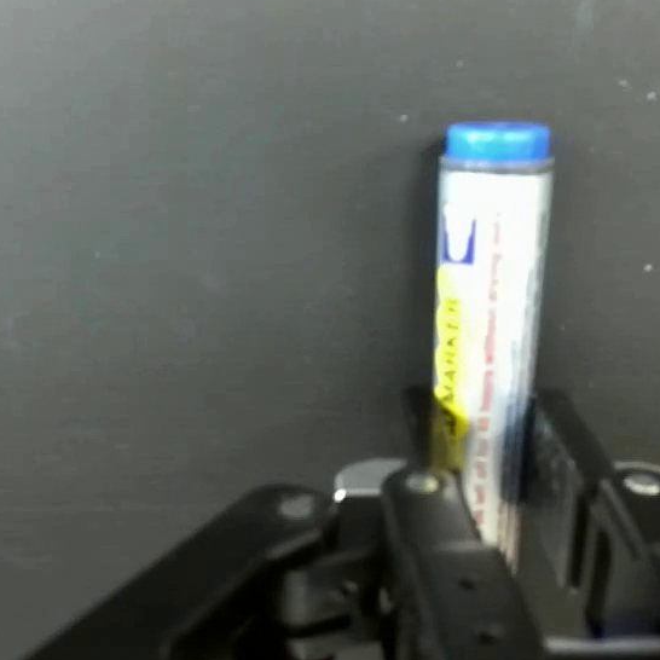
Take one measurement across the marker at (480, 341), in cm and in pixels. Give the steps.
Real size ~ 1.9 cm
Edge pixels: (435, 339), (537, 344)
Size in the image = sqrt((537 - 435)**2 + (344 - 339)**2) = 102 px
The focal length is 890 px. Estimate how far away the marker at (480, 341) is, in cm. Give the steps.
Distance = focal length * real size / size in the image = 890 * 1.9 / 102 = 16.6 cm
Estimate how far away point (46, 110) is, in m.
0.159
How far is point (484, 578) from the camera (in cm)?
9.8
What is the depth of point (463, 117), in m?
0.162
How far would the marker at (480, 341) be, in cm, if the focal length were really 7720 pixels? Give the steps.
Distance = focal length * real size / size in the image = 7720 * 1.9 / 102 = 143.8 cm
